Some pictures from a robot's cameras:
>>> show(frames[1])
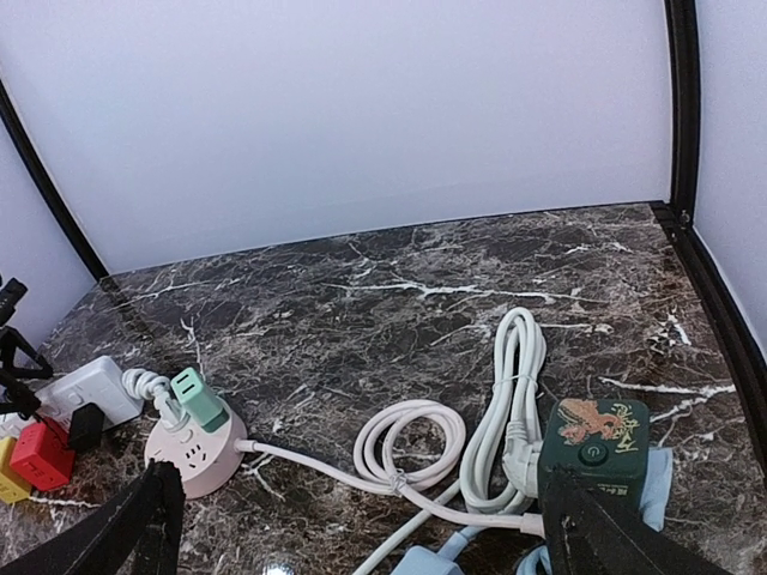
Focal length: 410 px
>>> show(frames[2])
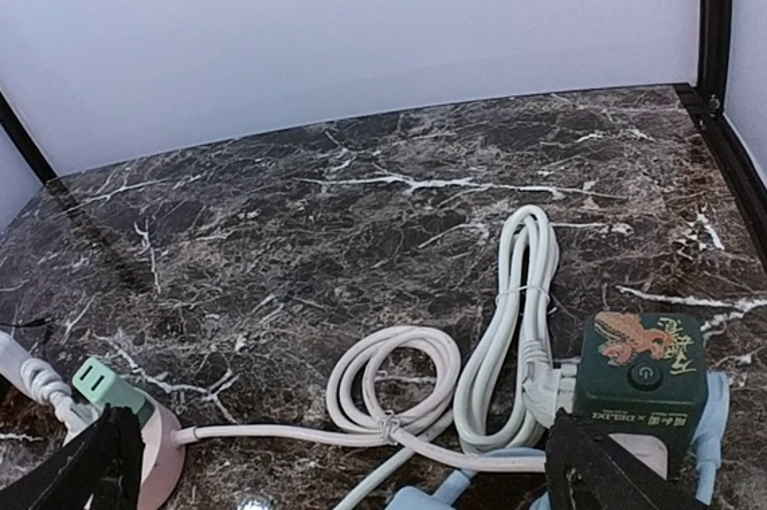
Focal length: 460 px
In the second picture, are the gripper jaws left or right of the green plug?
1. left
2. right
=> 2.
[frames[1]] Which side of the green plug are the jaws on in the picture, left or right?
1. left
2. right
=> 2.
